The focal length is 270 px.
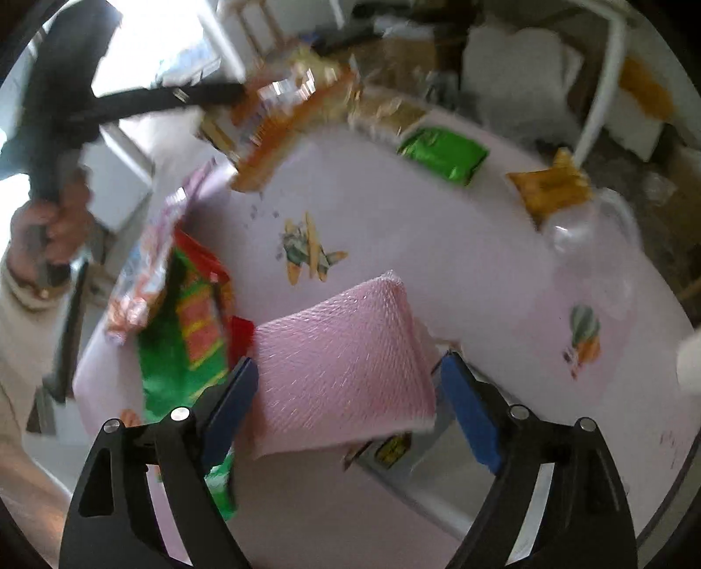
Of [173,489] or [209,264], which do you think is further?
[209,264]

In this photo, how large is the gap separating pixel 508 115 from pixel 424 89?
40.6cm

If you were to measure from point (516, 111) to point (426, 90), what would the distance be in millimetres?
416

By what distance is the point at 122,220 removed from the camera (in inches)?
54.60

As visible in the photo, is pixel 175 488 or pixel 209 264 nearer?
pixel 175 488

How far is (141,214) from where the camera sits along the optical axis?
53.28 inches

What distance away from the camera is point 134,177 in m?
1.286

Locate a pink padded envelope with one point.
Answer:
(342,372)

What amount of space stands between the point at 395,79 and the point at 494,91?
1.673 ft

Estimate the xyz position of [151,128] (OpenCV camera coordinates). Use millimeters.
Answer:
(-2151, -1761, 1957)

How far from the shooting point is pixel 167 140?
1698mm

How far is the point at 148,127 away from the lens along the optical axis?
1.983 meters

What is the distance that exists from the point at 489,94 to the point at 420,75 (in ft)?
1.080

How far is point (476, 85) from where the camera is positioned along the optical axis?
0.850m

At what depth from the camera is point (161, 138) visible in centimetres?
176.2

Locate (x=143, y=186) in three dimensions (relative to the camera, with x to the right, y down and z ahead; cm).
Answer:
(-143.5, -71.7, 138.8)

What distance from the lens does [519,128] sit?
0.749m
